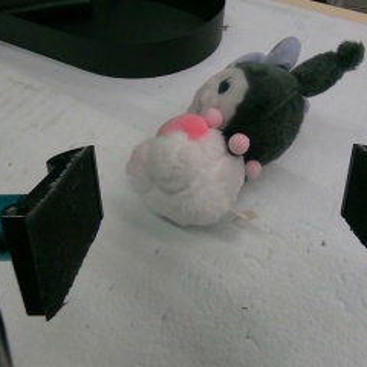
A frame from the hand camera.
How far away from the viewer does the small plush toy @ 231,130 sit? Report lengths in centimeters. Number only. 16.2
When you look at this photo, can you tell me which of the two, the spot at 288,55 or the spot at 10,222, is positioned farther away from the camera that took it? spot at 288,55
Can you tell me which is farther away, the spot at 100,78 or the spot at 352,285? spot at 100,78
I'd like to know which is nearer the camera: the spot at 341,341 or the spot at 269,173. spot at 341,341
